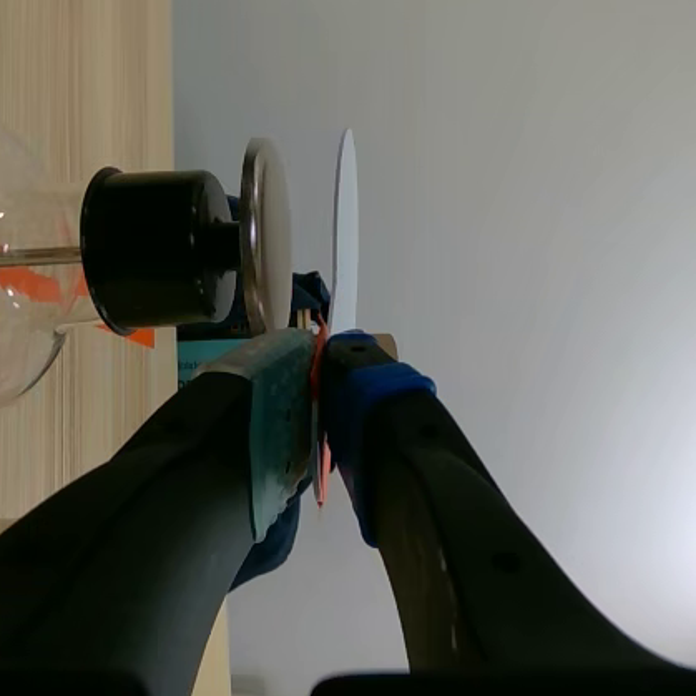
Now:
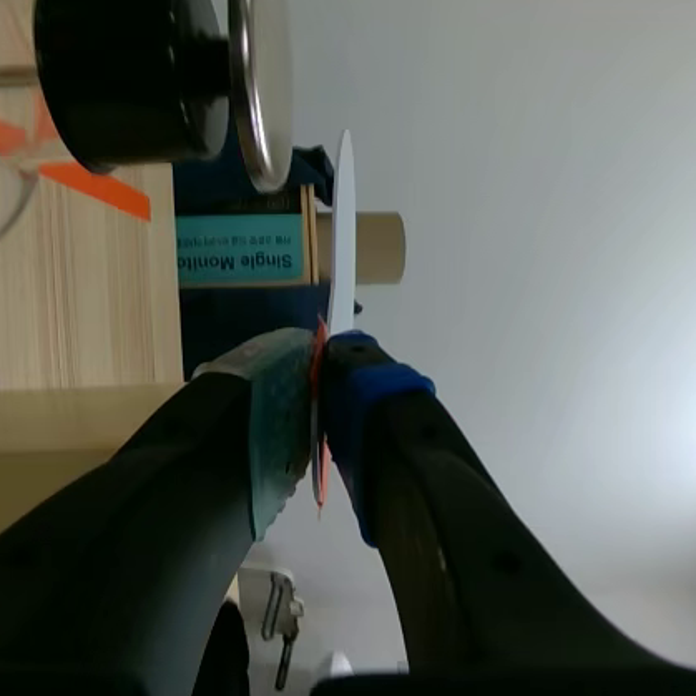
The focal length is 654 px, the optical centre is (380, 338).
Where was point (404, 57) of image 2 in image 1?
[392, 190]
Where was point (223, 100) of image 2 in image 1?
[232, 273]
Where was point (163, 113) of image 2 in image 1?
[184, 285]
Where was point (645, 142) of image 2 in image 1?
[621, 261]
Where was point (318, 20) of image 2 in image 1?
[311, 160]
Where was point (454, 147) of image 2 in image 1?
[441, 270]
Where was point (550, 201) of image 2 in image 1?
[536, 319]
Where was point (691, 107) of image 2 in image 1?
[662, 229]
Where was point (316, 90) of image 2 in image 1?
[310, 221]
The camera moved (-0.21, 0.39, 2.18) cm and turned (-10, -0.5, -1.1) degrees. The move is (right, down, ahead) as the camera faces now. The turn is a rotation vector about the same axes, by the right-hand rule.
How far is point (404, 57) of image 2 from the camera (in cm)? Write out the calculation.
Same point in image 1: (392, 190)
Lens distortion: small
Corrected for the turn = (392, 190) rotated by (10, 0.5, 1.1) degrees = (403, 64)
Shift in y = 64 − 57 = 7 px, too small to triangulate
Depth ≈ 95.1 cm
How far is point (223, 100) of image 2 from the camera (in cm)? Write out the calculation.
Same point in image 1: (232, 273)
Lens distortion: small
Corrected for the turn = (232, 273) rotated by (10, 0.5, 1.1) degrees = (236, 152)
Shift in y = 152 − 100 = 52 px
Pixels from centre = 152 − 338 = -186 px
Depth = (focal length × move down − pixels from centre × move ahead) / shift = (654 × 0.39 − (-186) × 2.18) / 52 = (255.06 − (-405.48)) / 52 = 660.54 / 52 = 12.7 cm
